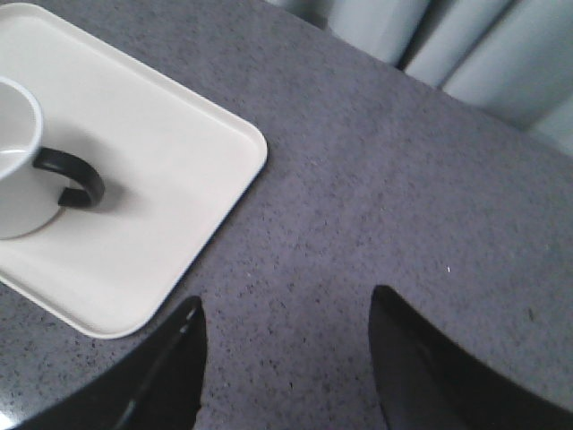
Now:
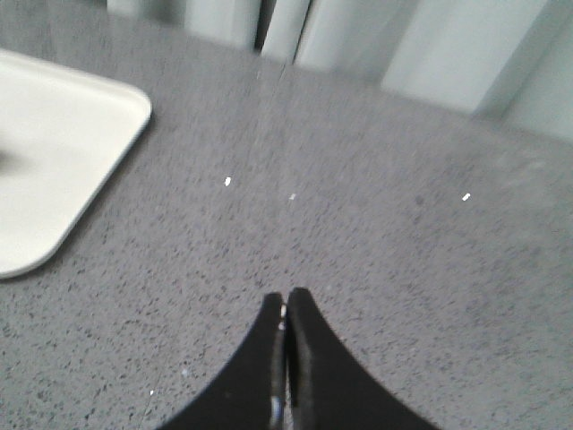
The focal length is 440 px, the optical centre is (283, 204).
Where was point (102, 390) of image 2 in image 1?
out of view
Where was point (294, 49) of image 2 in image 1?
[444, 74]
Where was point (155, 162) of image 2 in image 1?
[259, 216]
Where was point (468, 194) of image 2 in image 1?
out of view
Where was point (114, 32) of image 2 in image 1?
[253, 29]
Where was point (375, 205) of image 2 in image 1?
[476, 313]
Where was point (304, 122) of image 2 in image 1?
[428, 181]
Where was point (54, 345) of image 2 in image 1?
hidden
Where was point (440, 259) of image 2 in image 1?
hidden
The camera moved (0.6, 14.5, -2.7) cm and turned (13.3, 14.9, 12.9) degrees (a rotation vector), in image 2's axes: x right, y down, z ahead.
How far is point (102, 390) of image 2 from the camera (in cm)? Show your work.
Same point in image 1: out of view, so can't triangulate
Depth: about 24.2 cm
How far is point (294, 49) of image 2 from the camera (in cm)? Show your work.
Same point in image 1: (444, 74)
Lens distortion: small
With the camera's turn undone = (444, 74) rotated by (-13.3, -14.9, -12.9) degrees = (301, 166)
Shift in y = 166 - 49 = 117 px
Pixels from centre = 166 - 204 = -38 px
Depth = (focal length * move down - pixels from centre * move ahead) / shift = (440 * 14.5 - (-38) * (-2.7)) / 117 = (6380 - 102.6) / 117 = 6277.4 / 117 = 53.7 cm
